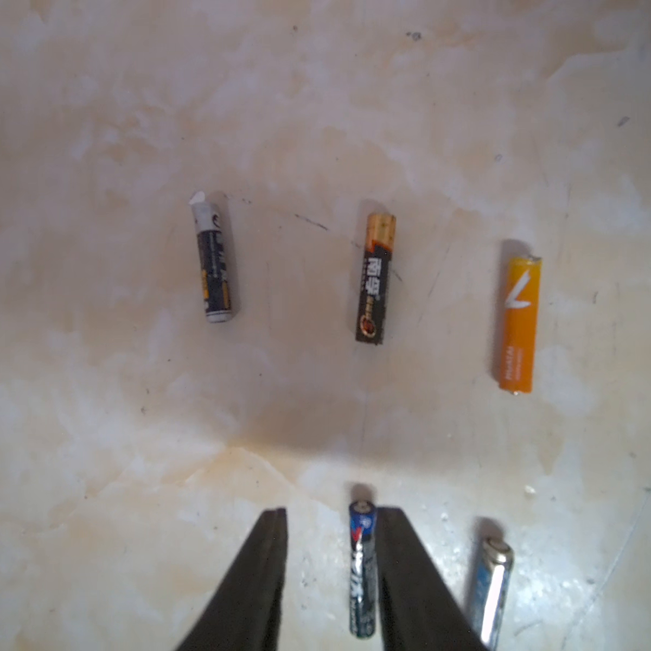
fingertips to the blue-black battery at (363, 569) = 1 centimeter to the right, 5 centimeters down, 2 centimeters forward
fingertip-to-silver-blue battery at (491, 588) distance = 7 centimeters
